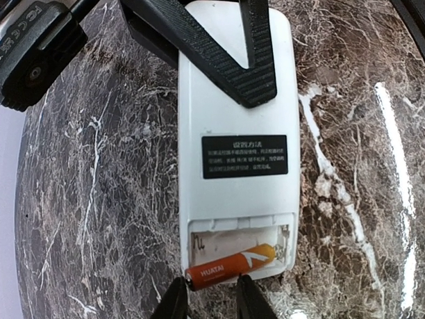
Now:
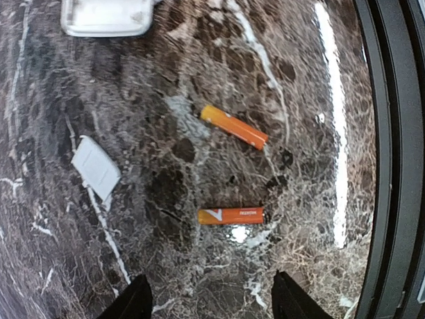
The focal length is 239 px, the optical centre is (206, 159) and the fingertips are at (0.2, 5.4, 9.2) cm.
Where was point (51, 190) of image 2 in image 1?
out of view
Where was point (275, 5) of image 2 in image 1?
[387, 194]
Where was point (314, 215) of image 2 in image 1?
out of view
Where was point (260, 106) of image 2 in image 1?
[361, 306]
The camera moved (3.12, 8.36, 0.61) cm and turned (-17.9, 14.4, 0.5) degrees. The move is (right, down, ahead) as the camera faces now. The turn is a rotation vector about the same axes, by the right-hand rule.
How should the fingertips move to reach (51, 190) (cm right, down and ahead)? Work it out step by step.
Match in image 1: out of view, so can't triangulate
Depth ≈ 20.7 cm
Right of the camera ≈ -15.9 cm
Down from the camera ≈ 3.1 cm
Offset = (right, down, depth) - fingertips = (-15.9, 3.1, 20.7) - (0.2, 5.4, 9.2) = (-16.1, -2.3, 11.5) cm
Would the fingertips close on that exact spot? no
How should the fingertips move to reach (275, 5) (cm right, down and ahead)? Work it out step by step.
Match in image 1: (387, 194)
Lens distortion: too large to triangulate
Depth ≈ 13.3 cm
Right of the camera ≈ 4.6 cm
Down from the camera ≈ -10.4 cm
Offset = (right, down, depth) - fingertips = (4.6, -10.4, 13.3) - (0.2, 5.4, 9.2) = (4.4, -15.8, 4.1) cm
Would the fingertips close on that exact spot? no
